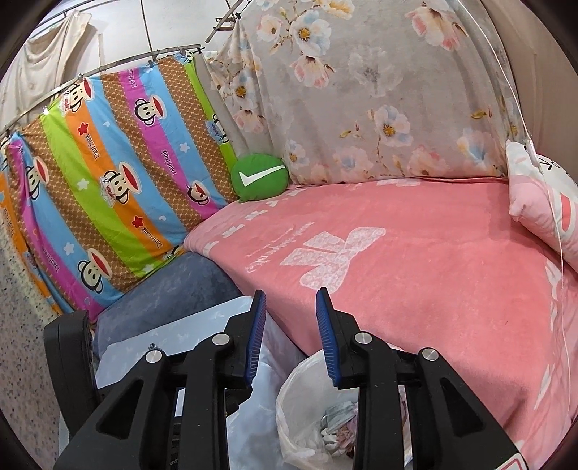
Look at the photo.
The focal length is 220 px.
In this image, the depth of the spot at pixel (x=228, y=190) is roughly 134 centimeters.
The direct distance between the spot at pixel (x=228, y=190) and the spot at pixel (x=457, y=274) works out to 128 centimeters.
The image puts the spot at pixel (x=443, y=263) at a depth of 39 centimeters.
Along the camera's viewing axis, the spot at pixel (x=345, y=239) is 62 centimeters out.
